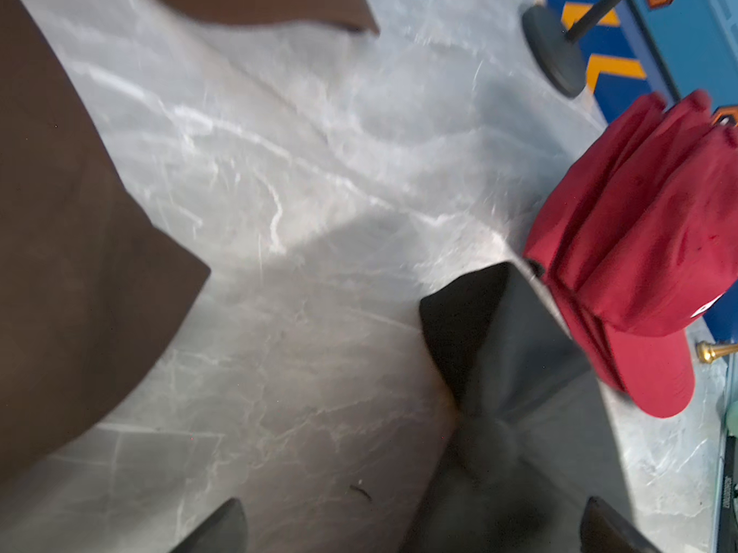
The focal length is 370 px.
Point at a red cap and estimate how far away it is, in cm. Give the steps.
Position in the image: (644, 232)
Opposite edges: (548, 199), (736, 277)
Span in pixels = √((736 − 548)² + (277 − 199)²) = 204 px
True span ≈ 15.4 cm
Depth = focal length × true span / span in pixels = 370 × 15.4 / 204 = 27.9 cm
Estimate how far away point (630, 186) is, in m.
0.272
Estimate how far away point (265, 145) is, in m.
0.190
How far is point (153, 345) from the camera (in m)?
0.117
